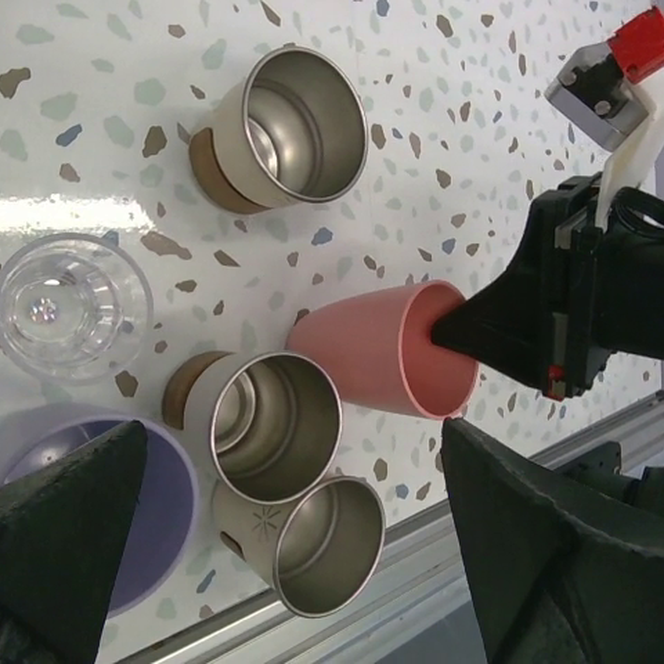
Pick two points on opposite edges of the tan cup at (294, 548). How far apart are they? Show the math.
True size ≈ 8.6 cm
Edge pixels: (234, 552), (382, 543)
Size in pixels = √((382 - 234)² + (552 - 543)²) = 148 px
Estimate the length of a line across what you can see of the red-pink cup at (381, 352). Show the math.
True size ≈ 6.9 cm
Edge pixels: (369, 294), (394, 412)
Size in pixels = √((394 - 369)² + (412 - 294)²) = 121 px
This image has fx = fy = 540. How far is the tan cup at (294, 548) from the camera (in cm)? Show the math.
Distance = focal length × true size / size in pixels = 540 × 8.6 / 148 = 31.4 cm
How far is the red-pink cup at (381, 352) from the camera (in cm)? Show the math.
Distance = focal length × true size / size in pixels = 540 × 6.9 / 121 = 30.8 cm
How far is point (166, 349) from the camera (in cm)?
31.9
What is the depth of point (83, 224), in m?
0.289
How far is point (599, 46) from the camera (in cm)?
20.8
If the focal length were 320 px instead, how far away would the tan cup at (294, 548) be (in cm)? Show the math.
Distance = focal length × true size / size in pixels = 320 × 8.6 / 148 = 18.6 cm
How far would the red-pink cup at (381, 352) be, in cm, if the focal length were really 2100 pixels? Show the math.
Distance = focal length × true size / size in pixels = 2100 × 6.9 / 121 = 119.8 cm
